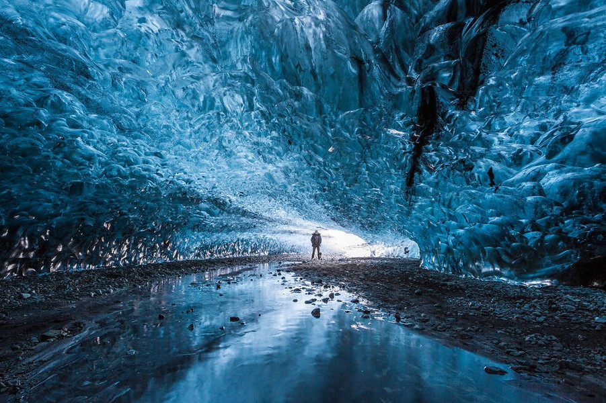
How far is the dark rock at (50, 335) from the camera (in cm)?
370.1
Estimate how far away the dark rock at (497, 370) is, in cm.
280.7
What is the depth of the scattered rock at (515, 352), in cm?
323.2
